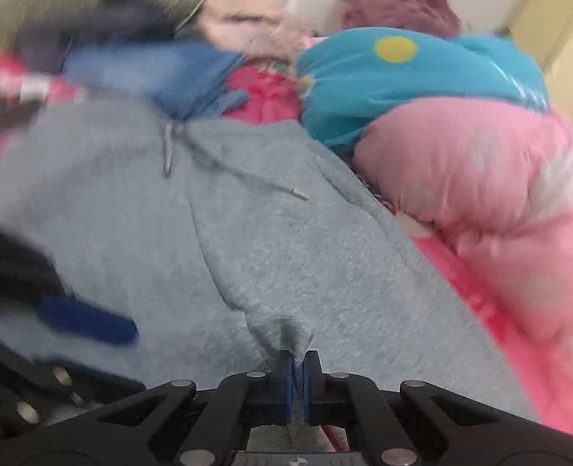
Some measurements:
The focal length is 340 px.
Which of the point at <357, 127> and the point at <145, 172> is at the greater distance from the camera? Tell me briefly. The point at <357, 127>, I'd say.
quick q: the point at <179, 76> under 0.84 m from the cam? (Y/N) Y
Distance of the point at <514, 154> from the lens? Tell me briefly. Looks like 0.327 m.
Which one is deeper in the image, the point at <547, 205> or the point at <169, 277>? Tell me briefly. My answer is the point at <547, 205>.
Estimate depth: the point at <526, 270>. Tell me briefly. Its depth is about 0.311 m.
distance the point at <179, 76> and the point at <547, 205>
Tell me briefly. Straight line: 0.476 m.
